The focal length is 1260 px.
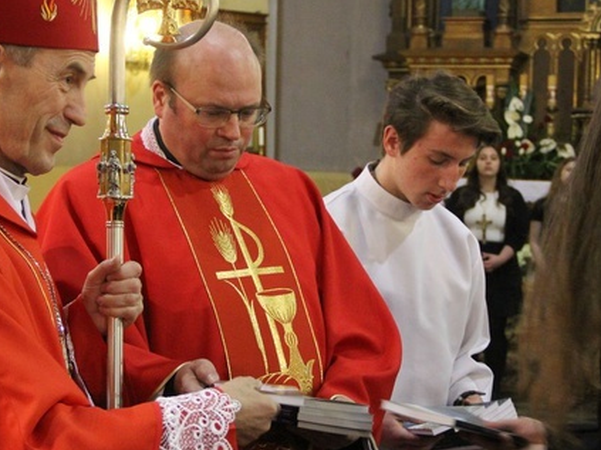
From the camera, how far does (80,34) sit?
7.46 ft

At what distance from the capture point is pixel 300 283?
288 centimetres

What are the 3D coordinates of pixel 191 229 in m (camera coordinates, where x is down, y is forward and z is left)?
(0.01, 2.83, 0.25)

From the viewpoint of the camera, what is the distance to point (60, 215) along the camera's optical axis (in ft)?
8.80

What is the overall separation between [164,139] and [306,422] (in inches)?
34.3

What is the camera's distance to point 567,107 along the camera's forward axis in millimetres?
12069

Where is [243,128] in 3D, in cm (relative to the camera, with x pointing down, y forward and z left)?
(-22, 282, 13)

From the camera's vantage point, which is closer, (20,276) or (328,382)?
(20,276)

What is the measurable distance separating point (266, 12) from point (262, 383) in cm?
883

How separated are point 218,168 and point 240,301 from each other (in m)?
0.32

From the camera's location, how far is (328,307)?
2.91m

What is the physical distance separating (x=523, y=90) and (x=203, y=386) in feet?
32.2

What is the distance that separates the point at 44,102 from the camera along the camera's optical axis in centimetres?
218

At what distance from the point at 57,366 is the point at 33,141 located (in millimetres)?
405

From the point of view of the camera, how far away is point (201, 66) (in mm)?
2761

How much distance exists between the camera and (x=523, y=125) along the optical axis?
1123 centimetres

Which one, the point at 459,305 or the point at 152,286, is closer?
the point at 152,286

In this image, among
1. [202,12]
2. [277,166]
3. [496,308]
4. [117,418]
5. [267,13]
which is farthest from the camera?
[267,13]

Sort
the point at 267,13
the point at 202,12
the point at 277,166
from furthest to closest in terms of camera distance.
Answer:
the point at 267,13 > the point at 277,166 > the point at 202,12

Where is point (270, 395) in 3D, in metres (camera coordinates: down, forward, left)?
(0.32, 2.33, 0.06)

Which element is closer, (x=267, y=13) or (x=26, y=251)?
(x=26, y=251)

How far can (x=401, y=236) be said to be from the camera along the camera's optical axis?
3341 millimetres

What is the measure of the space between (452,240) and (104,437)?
1.62m
